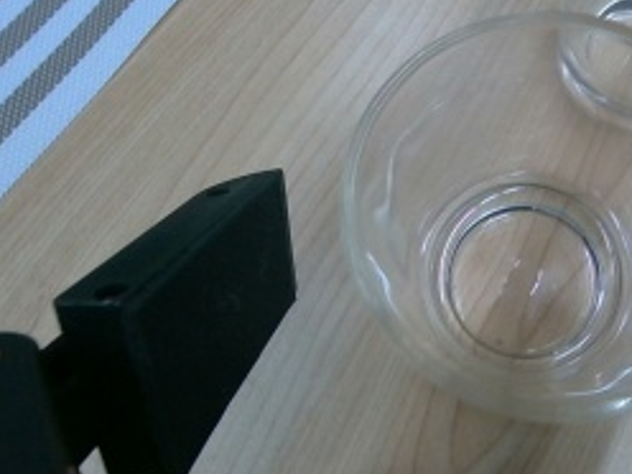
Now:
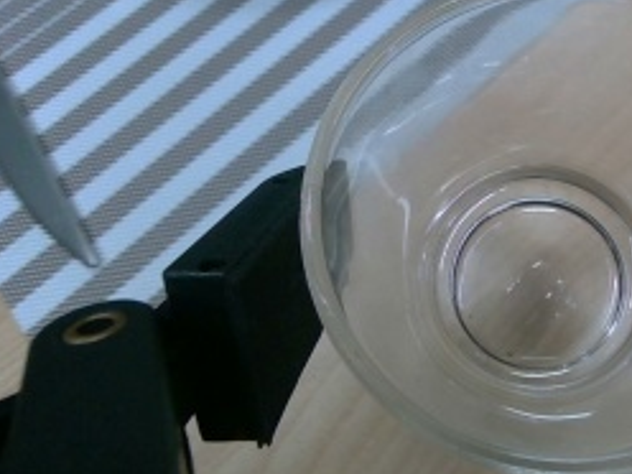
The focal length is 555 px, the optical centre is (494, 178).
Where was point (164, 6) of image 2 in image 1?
out of view
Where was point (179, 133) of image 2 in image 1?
out of view
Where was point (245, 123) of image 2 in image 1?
out of view
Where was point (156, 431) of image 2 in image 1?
on the gripper
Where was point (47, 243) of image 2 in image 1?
out of view
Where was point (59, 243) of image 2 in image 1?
out of view
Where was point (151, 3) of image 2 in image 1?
out of view
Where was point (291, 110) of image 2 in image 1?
out of view
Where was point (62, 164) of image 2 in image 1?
out of view
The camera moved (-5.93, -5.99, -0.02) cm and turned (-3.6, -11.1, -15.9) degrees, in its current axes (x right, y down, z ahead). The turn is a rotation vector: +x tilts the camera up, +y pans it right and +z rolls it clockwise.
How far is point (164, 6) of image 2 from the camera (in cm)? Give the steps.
In image 1: out of view, so can't triangulate
Estimated depth ~ 24.0 cm
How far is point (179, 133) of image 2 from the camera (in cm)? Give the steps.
In image 1: out of view, so can't triangulate
Estimated depth ~ 22.1 cm
